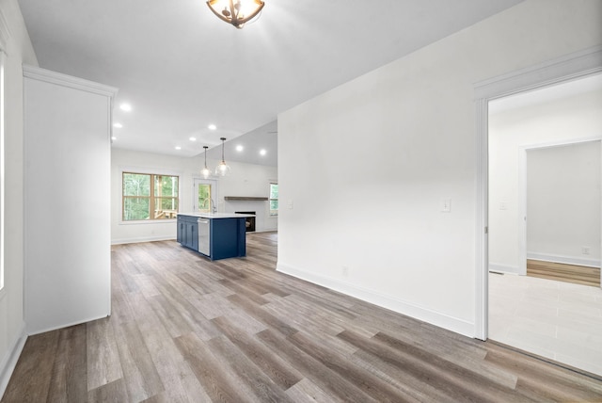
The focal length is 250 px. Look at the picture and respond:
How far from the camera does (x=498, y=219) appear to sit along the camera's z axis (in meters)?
4.28

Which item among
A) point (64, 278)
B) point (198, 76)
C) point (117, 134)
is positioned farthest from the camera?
point (117, 134)

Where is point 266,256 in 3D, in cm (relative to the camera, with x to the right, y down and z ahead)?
(-73, 117, 534)

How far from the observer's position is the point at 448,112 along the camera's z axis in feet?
7.55

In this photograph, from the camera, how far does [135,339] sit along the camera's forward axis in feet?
6.96

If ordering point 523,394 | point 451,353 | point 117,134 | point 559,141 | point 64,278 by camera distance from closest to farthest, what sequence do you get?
point 523,394 < point 451,353 < point 64,278 < point 559,141 < point 117,134

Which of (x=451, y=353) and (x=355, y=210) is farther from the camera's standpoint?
(x=355, y=210)

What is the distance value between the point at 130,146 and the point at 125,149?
0.49 meters

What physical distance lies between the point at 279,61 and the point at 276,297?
2.68 metres

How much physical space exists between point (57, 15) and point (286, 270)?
3.71m

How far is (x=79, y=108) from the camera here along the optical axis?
236cm

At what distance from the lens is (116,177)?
6930mm

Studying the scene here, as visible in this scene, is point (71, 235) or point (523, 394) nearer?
point (523, 394)

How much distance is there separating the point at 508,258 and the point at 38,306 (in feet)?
19.7

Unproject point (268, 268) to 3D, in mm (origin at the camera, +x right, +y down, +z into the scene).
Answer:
(-561, 1163, 4348)

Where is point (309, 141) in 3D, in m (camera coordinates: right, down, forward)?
(0.13, -0.86, 3.64)

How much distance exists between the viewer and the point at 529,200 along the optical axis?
5.05 metres

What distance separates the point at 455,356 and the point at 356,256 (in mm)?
1359

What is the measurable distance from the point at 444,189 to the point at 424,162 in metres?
0.32

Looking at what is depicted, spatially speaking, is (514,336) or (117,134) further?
(117,134)

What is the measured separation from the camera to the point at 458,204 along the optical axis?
7.35 feet

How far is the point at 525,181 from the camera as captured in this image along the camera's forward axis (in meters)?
4.06

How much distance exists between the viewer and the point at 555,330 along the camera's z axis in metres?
2.23
